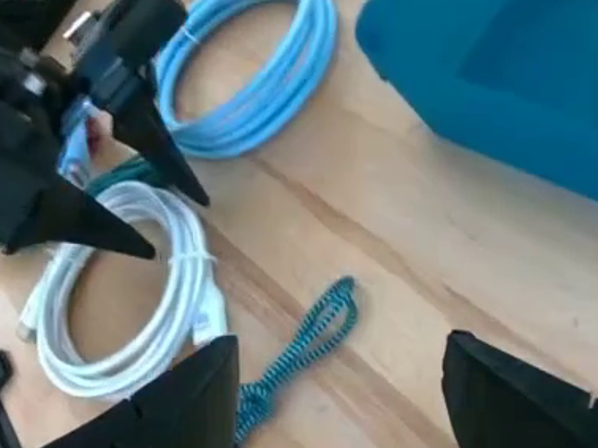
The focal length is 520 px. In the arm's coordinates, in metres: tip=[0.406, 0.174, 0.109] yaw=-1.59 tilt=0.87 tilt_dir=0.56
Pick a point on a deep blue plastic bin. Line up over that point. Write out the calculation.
Deep blue plastic bin: at (582, 75)
Where the gripper would land: (474, 393)
Offset right in the image ~ 0.059 m
Offset up in the image ~ 0.128 m
Image right, in the arm's axes = (cos(yaw), sin(yaw)) = (cos(-1.59), sin(-1.59)) = (-0.019, -1.000)
Image up, in the arm's axes = (-sin(yaw), cos(yaw)) = (1.000, -0.019)
Move = offset right * image right + offset up * image up = 0.059 * (-0.019, -1.000) + 0.128 * (1.000, -0.019) = (0.127, -0.061) m
Target = tip + move = (0.406, 0.174) + (0.127, -0.061) = (0.533, 0.113) m
Distance to move = sqrt(0.127**2 + (-0.061)**2) = 0.141 m
Lined up already (within 0.02 m)? 0.141 >= 0.02, so no
